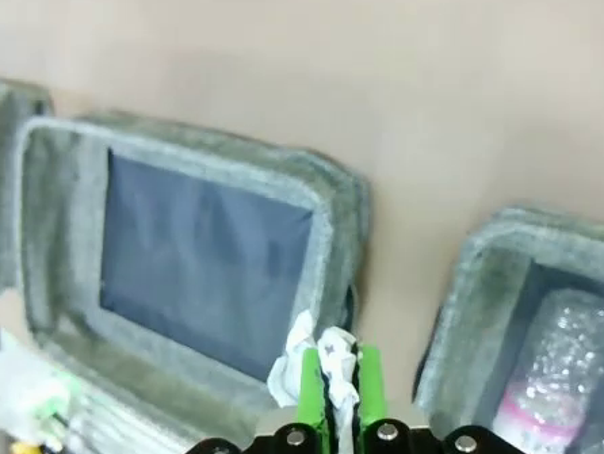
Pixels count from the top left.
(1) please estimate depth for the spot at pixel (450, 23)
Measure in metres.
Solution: The spot at pixel (450, 23) sits about 0.304 meters away.
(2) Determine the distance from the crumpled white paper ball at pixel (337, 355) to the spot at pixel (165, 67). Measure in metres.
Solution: roughly 0.340 meters
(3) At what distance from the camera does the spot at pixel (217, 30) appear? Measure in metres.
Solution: I'd say 0.375 meters.
